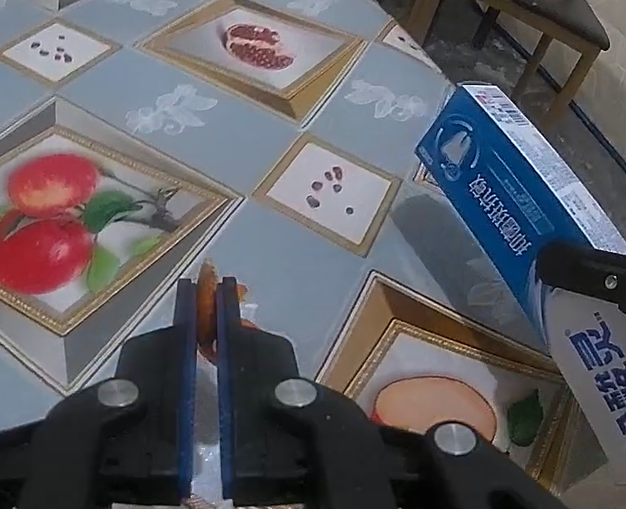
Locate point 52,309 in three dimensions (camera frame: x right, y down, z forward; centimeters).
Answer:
(-10.9, 2.6, 19.7)

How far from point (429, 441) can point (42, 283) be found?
18.5 centimetres

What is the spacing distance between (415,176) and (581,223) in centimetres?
13.0

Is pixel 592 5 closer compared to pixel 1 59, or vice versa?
pixel 1 59

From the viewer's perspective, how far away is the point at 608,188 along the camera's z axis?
1299 mm

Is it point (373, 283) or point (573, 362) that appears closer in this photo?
point (573, 362)

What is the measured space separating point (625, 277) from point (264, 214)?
0.175 meters

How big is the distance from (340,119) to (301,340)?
0.162m

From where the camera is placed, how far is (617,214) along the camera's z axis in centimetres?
123.8

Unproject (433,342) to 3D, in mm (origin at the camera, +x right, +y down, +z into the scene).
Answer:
(60, 44, 244)

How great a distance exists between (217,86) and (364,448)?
0.940ft

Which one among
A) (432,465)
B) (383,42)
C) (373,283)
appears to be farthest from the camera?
(383,42)

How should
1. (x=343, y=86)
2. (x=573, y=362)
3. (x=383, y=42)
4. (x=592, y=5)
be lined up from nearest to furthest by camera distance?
(x=573, y=362) < (x=343, y=86) < (x=383, y=42) < (x=592, y=5)

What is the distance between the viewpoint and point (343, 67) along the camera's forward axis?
14.43 inches

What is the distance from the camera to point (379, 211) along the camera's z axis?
28.6cm

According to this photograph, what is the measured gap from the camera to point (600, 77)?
54.68 inches

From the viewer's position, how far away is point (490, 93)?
23.5 centimetres

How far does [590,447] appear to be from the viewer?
227mm

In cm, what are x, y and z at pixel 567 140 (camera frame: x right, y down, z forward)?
(77.6, -30.0, 137.6)

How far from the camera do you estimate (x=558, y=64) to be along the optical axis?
1521mm

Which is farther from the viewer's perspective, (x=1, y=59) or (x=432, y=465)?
(x=1, y=59)

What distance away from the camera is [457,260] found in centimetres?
27.9
